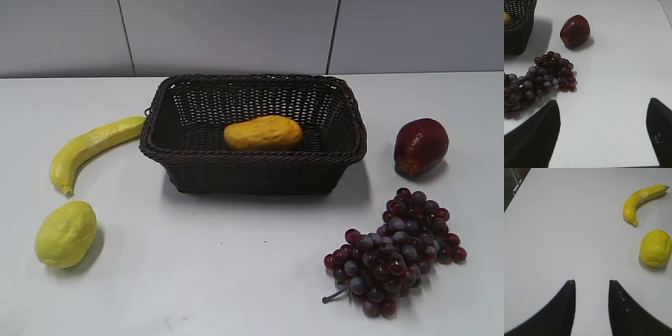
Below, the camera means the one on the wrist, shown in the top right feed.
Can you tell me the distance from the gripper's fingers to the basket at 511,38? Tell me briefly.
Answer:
I estimate 37.0 cm.
